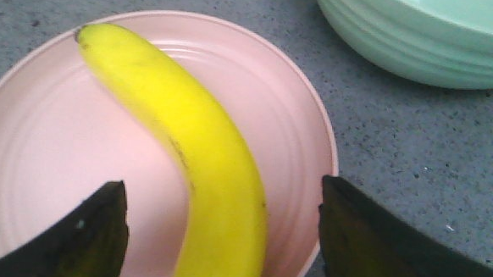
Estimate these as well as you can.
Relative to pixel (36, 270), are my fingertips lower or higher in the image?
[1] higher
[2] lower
1
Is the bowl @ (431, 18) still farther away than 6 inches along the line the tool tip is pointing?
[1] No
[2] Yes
1
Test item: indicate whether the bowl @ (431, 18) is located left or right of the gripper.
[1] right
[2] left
1
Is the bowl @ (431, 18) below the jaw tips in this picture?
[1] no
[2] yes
1
